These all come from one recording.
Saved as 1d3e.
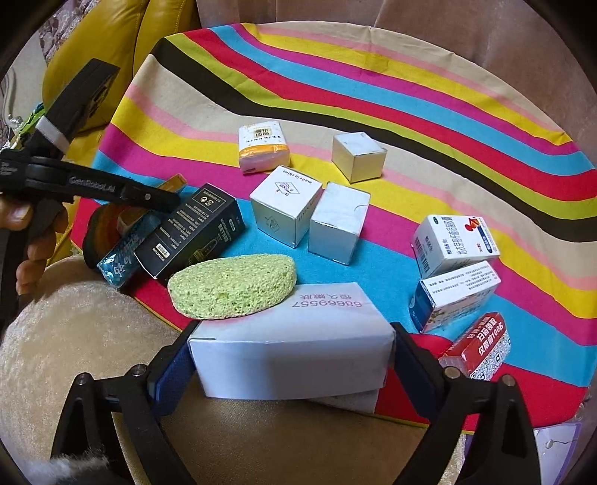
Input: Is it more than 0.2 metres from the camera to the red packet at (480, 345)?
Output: no
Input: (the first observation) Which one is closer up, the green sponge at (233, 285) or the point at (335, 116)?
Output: the green sponge at (233, 285)
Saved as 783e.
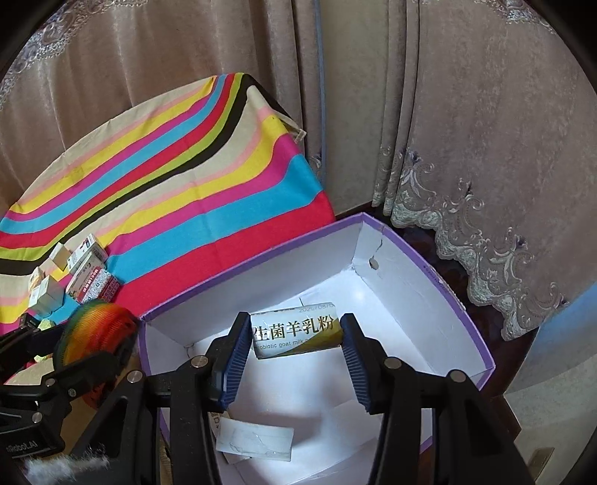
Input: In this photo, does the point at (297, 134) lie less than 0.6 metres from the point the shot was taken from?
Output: yes
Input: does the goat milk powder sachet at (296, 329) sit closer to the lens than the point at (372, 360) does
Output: no
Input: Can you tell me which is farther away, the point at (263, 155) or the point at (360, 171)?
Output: the point at (360, 171)
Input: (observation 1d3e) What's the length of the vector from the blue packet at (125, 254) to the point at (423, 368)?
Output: 0.208 metres
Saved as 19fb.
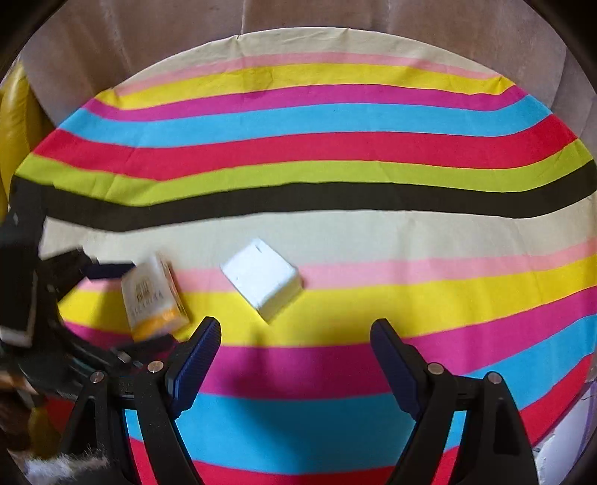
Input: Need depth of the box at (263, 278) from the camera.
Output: 0.156 metres
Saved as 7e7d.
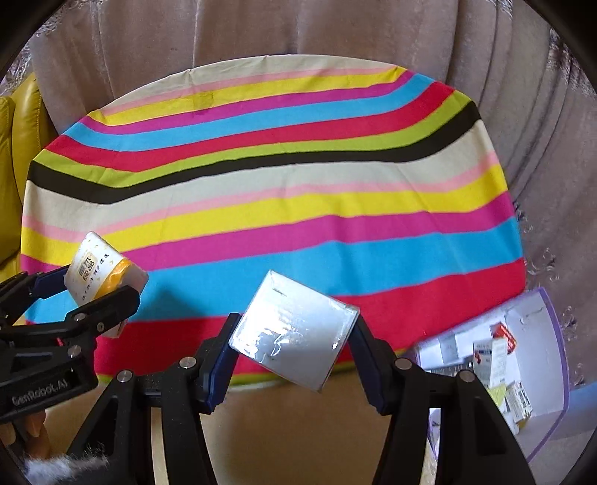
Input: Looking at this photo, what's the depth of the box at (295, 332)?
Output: 0.092 metres
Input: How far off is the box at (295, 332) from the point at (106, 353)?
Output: 0.242 metres
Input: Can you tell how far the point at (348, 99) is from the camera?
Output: 0.429 metres
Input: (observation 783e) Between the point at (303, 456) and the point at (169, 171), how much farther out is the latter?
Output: 0.218 metres
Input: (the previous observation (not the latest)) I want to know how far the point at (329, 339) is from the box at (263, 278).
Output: 0.068 metres
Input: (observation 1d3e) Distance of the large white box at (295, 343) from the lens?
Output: 0.085 metres
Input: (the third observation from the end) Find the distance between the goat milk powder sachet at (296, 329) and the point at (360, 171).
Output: 0.939 metres
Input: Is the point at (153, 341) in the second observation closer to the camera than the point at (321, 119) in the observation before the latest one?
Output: yes
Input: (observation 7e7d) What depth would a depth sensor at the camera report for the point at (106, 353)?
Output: 0.178 metres
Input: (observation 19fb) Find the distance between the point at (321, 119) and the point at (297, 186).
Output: 0.144 metres
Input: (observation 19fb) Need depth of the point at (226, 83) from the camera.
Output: 0.294 metres
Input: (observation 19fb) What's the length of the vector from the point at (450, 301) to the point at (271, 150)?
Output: 0.273 metres
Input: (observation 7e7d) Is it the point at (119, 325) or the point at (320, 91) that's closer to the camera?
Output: the point at (119, 325)
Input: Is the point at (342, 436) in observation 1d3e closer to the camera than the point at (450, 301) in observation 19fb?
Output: yes
